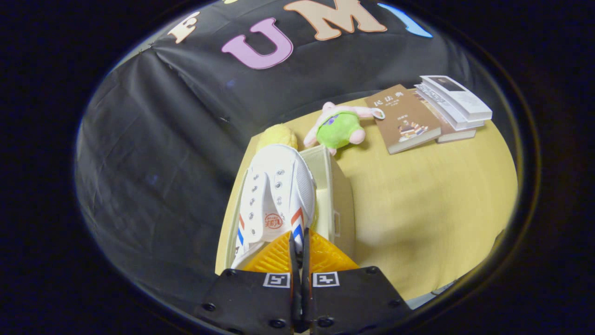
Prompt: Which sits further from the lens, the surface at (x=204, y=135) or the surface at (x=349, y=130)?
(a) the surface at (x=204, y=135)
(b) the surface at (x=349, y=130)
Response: a

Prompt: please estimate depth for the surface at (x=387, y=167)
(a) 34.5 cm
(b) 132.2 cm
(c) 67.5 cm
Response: a

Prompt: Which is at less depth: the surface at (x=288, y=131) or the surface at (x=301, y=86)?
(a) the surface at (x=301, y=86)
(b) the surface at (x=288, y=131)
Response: b

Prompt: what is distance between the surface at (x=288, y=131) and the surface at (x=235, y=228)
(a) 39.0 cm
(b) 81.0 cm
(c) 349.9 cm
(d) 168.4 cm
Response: a

